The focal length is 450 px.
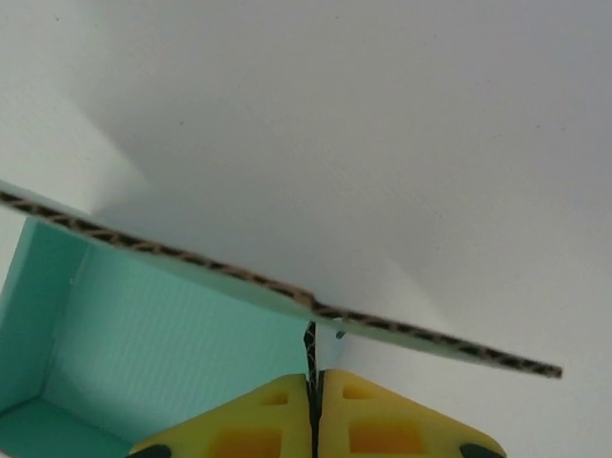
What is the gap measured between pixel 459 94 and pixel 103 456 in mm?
239

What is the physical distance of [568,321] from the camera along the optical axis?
19.2cm

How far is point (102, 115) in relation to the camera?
0.760ft

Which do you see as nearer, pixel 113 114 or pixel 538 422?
pixel 538 422

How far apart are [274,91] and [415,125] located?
0.224 feet

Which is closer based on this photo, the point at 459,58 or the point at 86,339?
the point at 459,58

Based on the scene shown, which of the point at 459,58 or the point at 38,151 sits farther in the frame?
the point at 38,151

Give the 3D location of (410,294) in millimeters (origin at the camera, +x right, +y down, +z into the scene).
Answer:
(47, 30, 204)

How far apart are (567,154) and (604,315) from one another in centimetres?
7.1

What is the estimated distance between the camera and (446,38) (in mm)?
200

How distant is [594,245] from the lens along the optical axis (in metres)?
0.190

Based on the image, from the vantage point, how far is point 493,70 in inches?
7.73

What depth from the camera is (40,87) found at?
9.37 inches

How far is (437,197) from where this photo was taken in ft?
0.662

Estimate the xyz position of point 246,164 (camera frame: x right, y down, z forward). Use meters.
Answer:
(-0.029, -0.031, 0.218)

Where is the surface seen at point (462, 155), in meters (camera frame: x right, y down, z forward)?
(0.070, -0.033, 0.199)

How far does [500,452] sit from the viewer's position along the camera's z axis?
0.201ft

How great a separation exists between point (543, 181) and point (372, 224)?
76 mm

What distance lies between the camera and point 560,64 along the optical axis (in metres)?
0.191

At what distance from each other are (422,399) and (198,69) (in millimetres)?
190
